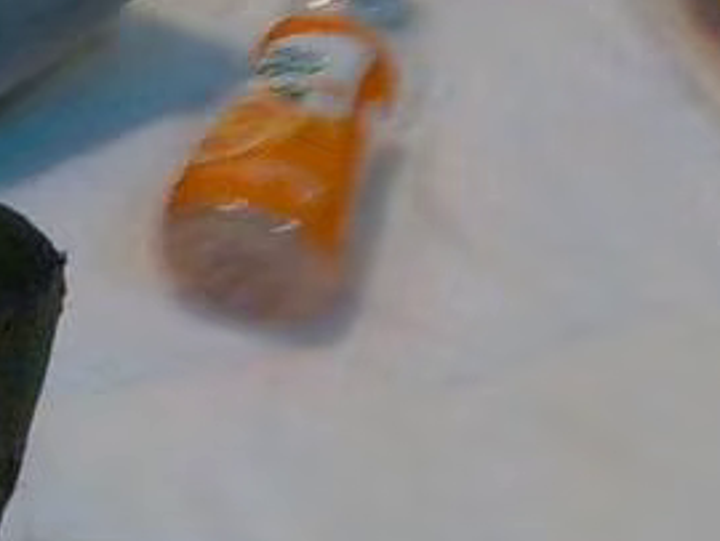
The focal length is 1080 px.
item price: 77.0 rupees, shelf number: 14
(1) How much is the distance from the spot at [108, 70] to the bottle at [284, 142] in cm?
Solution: 12.6
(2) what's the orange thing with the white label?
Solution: it looks like a plastic bottle lying on its side.
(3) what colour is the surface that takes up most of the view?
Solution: white or light grey
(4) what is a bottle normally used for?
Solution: holding liquids
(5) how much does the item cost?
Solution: the item costs 77.0 rupees.
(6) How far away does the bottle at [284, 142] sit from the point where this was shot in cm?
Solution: 32.4
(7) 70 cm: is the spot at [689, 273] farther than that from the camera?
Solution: no
